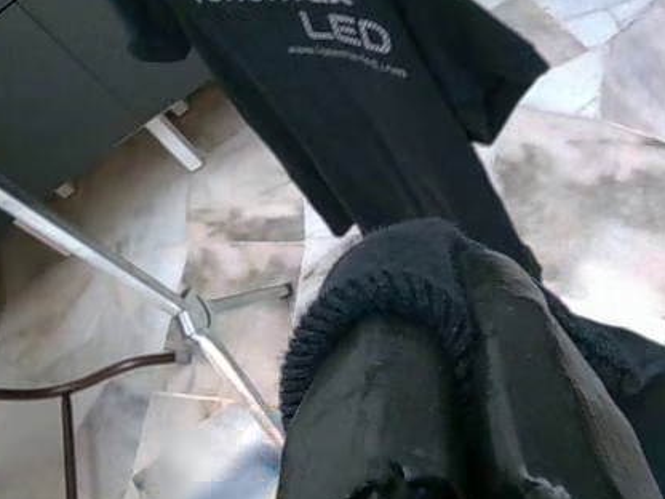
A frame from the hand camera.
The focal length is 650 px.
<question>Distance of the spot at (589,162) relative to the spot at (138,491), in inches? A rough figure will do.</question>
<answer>39 in</answer>
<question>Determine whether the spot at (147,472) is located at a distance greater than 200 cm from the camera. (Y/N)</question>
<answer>N</answer>
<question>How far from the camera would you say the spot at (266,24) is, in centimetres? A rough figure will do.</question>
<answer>63 cm</answer>
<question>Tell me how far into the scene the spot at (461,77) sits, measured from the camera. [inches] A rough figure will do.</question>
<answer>24 in</answer>
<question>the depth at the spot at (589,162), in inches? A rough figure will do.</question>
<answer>42 in</answer>
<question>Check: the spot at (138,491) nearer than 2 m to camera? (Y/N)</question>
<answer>Y</answer>
